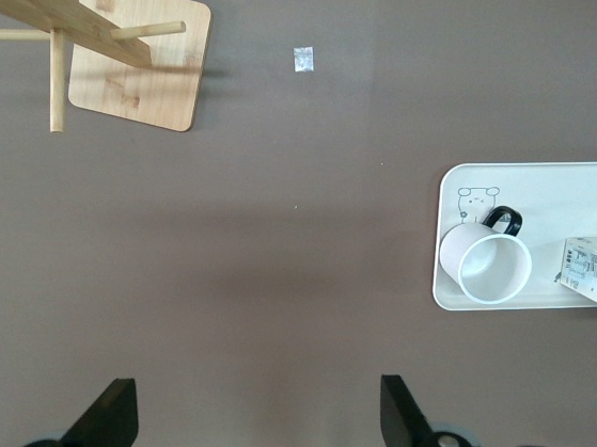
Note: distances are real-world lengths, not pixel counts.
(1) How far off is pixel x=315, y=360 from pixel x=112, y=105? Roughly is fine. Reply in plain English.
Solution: 18 inches
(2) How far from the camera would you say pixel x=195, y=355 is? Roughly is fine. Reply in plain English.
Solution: The camera is 25 inches from pixel x=195, y=355.
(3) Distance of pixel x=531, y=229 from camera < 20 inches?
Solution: No
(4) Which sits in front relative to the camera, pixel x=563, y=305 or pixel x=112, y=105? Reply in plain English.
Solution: Should be pixel x=112, y=105.
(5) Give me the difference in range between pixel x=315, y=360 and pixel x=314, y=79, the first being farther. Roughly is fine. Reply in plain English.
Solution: Estimated 4 inches.
